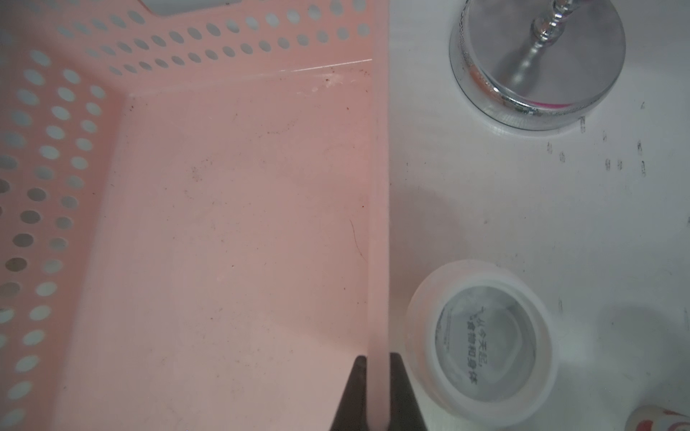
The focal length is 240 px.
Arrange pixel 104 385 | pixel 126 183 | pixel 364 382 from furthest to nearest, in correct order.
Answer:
pixel 126 183 → pixel 104 385 → pixel 364 382

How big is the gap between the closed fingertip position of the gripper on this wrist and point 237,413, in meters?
0.112

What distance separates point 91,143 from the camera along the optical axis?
188 mm

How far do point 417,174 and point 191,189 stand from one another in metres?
0.180

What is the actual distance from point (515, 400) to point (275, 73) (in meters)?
0.236

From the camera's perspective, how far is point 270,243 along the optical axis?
16.3 centimetres

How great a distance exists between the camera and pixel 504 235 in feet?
0.657

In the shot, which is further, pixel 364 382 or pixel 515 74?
pixel 515 74

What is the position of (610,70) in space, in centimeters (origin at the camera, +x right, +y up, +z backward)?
(21.8, 12.6, -20.9)

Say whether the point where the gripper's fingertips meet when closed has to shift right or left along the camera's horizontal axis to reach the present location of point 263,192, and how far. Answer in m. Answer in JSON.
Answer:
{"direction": "left", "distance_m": 0.073}

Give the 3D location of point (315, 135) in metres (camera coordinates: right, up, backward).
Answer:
(-0.031, 0.059, -0.172)

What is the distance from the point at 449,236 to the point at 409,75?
0.146m

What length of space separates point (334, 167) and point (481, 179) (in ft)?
0.426

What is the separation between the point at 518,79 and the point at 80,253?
37.2 centimetres

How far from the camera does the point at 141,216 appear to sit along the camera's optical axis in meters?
0.186

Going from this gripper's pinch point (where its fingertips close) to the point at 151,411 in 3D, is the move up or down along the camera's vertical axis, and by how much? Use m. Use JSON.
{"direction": "down", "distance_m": 0.062}

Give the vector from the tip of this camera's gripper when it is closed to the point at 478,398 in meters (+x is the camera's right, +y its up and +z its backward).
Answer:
(0.050, -0.024, -0.018)

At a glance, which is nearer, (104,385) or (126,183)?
(104,385)

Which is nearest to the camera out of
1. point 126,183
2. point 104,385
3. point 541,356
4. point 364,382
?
point 364,382

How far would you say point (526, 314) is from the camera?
11.8 cm

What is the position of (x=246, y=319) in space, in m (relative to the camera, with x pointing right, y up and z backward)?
(-0.074, -0.058, -0.157)

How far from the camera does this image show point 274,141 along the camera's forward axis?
17.6 centimetres

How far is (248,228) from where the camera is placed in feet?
0.550

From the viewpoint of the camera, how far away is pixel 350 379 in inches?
3.00

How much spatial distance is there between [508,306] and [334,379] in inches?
4.07

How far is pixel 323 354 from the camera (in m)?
0.146
